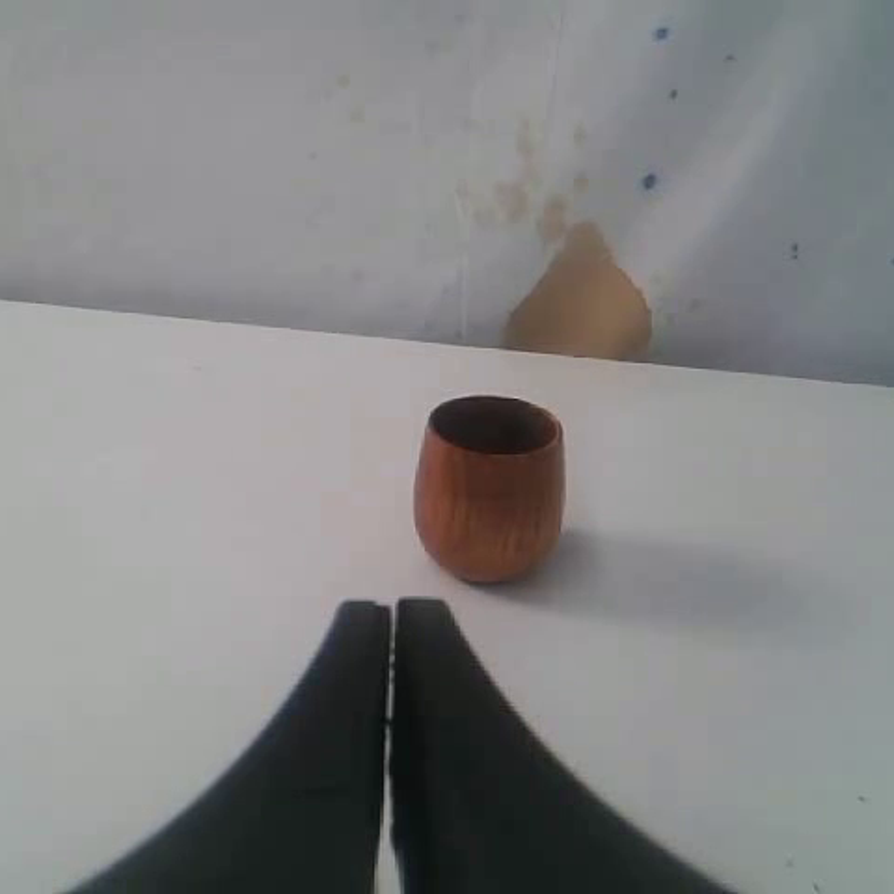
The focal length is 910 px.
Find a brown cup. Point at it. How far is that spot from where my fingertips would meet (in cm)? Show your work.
Where the fingertips would meet: pixel (389, 650), depth ≈ 12.0 cm
Brown cup: pixel (488, 492), depth ≈ 42.4 cm
Forward = object depth - fingertip depth = 42.4 - 12.0 = 30.4 cm
Right of the fingertips ≈ 5.0 cm
Down from the fingertips ≈ 0.8 cm
Total distance = √(forward² + right² + down²) = √(30.4² + 5.0² + 0.8²) = 30.8 cm
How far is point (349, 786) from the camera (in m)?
0.074
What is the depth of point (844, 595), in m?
0.468
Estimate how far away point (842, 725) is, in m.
0.386
